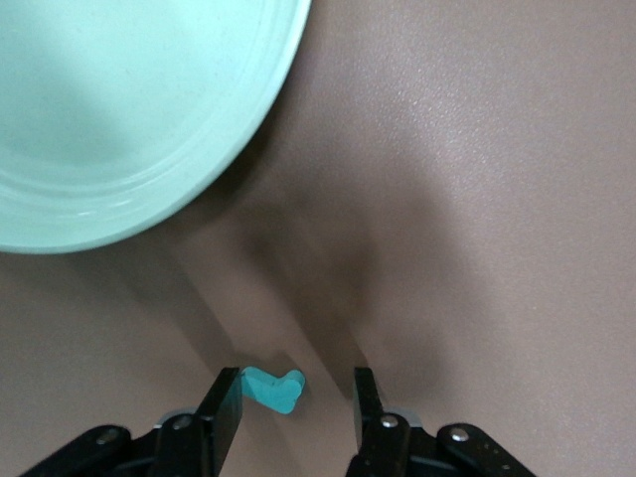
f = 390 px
Measure the sideways offset of the pale mint-green plate at x=133, y=98 from the jaws. I need it in inches. Answer: 2.2 to the left
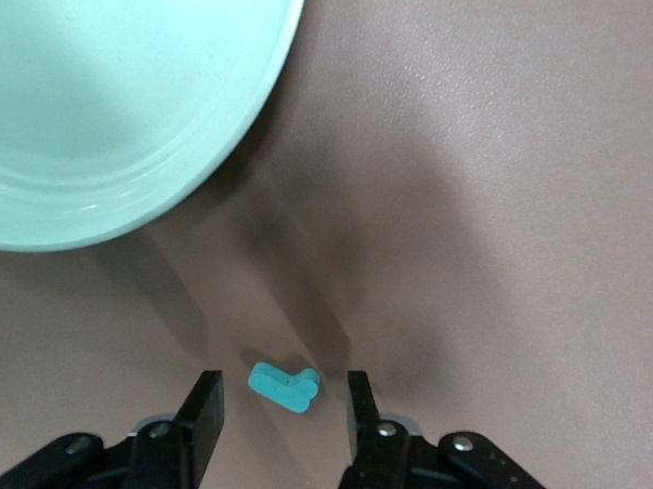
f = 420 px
Measure the sideways offset of the pale mint-green plate at x=113, y=83 from the jaws. I need it in inches. Answer: 2.3 to the left
